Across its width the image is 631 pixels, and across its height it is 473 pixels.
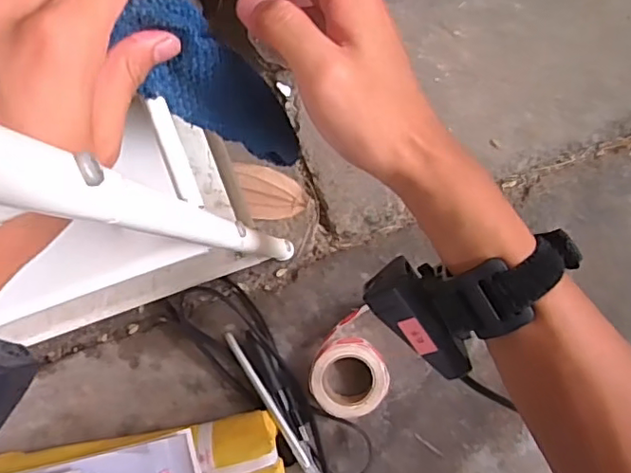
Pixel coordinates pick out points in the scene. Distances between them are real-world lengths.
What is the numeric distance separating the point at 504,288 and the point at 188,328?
0.32 meters

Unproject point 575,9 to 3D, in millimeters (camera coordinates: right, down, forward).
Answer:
(239, -209, 511)

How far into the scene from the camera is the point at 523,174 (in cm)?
50.4

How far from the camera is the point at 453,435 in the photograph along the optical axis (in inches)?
19.71

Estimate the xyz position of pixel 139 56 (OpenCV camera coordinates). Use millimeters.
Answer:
(-74, -77, 255)

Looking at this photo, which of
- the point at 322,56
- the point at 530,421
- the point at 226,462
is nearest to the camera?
the point at 322,56

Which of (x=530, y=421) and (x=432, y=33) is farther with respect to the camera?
(x=432, y=33)

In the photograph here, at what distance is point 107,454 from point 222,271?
163mm

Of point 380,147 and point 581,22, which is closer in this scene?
point 380,147

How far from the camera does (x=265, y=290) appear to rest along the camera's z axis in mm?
519

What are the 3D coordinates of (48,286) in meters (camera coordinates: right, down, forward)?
(-0.134, 0.026, 0.308)

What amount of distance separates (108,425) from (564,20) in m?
0.55

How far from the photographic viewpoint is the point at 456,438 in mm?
500

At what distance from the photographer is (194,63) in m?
0.28

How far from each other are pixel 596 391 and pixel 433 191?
118 mm

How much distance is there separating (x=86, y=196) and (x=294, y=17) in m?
0.14

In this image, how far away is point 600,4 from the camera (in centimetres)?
50.8

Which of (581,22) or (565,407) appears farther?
(581,22)

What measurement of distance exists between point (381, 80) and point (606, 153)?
0.34 metres

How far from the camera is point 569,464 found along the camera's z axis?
10.88 inches

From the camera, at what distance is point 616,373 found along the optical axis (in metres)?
0.26

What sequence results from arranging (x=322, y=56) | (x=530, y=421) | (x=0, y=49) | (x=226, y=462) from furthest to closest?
(x=226, y=462), (x=530, y=421), (x=322, y=56), (x=0, y=49)

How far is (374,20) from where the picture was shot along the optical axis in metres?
0.26
